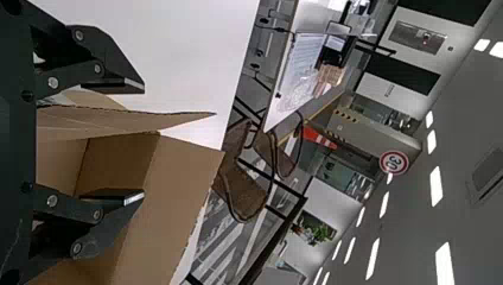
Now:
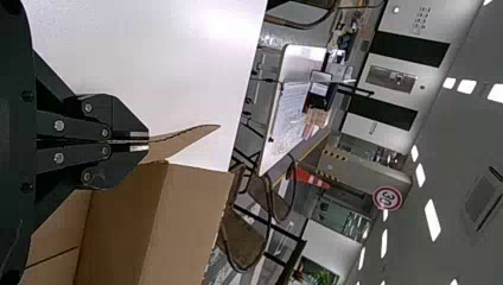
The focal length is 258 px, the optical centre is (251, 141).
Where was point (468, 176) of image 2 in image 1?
[481, 146]
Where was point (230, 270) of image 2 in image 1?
[232, 219]
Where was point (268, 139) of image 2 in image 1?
[275, 95]
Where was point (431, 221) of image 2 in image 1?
[434, 187]
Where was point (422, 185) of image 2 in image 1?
[432, 152]
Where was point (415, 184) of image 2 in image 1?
[425, 151]
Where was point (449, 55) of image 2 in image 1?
[487, 12]
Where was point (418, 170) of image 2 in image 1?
[430, 137]
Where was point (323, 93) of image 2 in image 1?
[339, 48]
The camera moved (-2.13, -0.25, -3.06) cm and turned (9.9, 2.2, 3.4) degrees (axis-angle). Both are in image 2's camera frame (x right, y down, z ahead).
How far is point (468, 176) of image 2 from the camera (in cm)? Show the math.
Match in image 1: (481, 146)
Lens distortion: small
Without the rotation = (481, 146) rotated by (-9.9, -2.2, -3.4) degrees = (468, 177)
Disparity in y = 177 - 176 = 1 px, too small to triangulate
Estimated depth ~ 411.7 cm
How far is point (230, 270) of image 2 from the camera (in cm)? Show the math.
Match in image 1: (232, 219)
Lens distortion: small
Without the rotation = (232, 219) rotated by (-9.9, -2.2, -3.4) degrees = (227, 273)
Disparity in x = 227 - 230 = -3 px, too small to triangulate
Estimated depth ~ 389.4 cm
